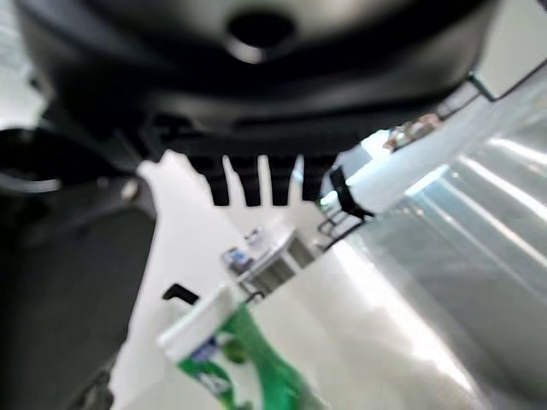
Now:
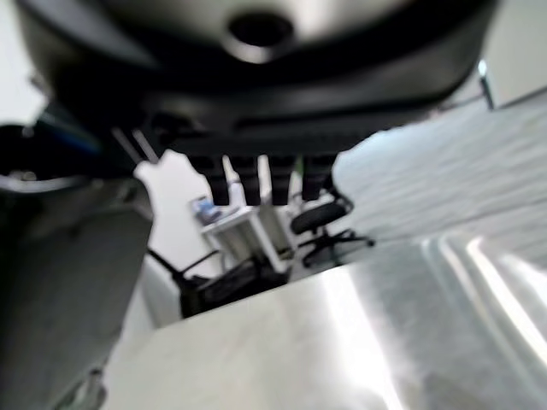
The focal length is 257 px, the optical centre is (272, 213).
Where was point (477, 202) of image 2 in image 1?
hidden
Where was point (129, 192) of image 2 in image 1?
on the gripper
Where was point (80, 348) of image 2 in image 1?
on the gripper
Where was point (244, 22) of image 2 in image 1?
on the gripper
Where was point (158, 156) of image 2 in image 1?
on the gripper
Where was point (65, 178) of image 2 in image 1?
on the gripper
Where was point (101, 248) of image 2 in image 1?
on the gripper
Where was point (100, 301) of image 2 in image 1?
on the gripper
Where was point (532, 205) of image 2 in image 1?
out of view
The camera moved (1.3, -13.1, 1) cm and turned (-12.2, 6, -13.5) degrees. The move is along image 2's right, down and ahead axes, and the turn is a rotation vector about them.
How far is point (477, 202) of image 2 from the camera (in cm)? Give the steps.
Match in image 1: hidden, so can't triangulate
Depth ≈ 171.7 cm
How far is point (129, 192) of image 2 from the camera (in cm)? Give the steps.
Match in image 1: it moves with the camera, so can't triangulate
Depth ≈ 6.8 cm
